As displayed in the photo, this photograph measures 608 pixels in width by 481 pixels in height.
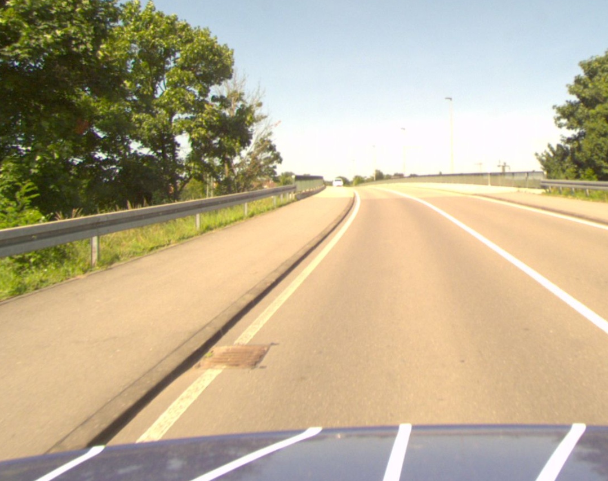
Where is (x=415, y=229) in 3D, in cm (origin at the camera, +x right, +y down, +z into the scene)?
(298, -27, 1315)

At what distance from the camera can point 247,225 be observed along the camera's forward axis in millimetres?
14494

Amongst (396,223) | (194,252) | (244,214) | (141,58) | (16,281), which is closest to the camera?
(16,281)

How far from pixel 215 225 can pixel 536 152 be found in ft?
72.0

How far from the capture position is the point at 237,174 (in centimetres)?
2876

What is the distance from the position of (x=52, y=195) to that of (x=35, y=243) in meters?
7.55

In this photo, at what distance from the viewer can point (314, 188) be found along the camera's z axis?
3407 centimetres

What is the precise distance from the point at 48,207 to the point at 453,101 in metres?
39.5

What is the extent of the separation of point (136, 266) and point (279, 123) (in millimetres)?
23987

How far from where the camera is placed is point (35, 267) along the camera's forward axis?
8141mm

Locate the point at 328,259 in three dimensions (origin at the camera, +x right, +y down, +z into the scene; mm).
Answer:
(551, 332, 9638)

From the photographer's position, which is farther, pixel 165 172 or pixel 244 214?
pixel 165 172

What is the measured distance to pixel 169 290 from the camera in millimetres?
7325

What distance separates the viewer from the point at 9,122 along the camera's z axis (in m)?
12.9

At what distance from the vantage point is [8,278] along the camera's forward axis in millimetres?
7754

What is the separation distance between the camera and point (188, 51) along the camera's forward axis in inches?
786

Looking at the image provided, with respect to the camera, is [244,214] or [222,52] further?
[222,52]

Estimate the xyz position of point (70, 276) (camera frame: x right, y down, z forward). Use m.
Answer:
(-3.22, 0.44, 8.40)

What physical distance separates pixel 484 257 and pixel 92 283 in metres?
6.10

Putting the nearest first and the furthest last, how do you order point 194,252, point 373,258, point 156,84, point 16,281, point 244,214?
point 16,281 → point 373,258 → point 194,252 → point 244,214 → point 156,84

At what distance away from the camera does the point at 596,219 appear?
1268cm

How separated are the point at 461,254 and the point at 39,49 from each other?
9171 millimetres

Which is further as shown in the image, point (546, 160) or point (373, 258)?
point (546, 160)
